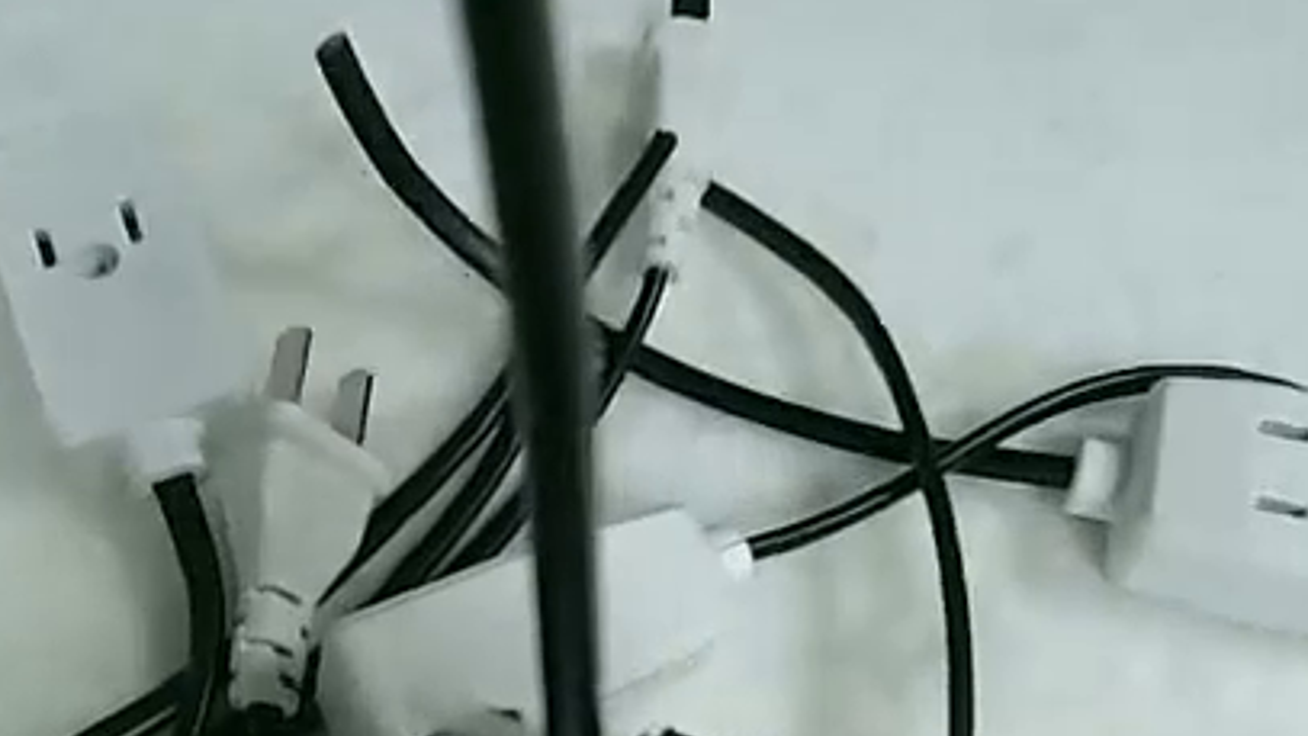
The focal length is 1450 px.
<question>Suppose the socket stays put and the loose two-prong plug gets nudged away from it. Seen from the camera, does the loose two-prong plug slide left or right?</question>
<answer>Right</answer>
<question>After rotating the image 180 degrees, does the loose two-prong plug appear to the left of the socket?</question>
<answer>Yes</answer>
<question>A caption banner slides in from one edge of the photo. From which edge, top or bottom, must it come to cover the loose two-prong plug before the socket?</question>
<answer>Bottom</answer>
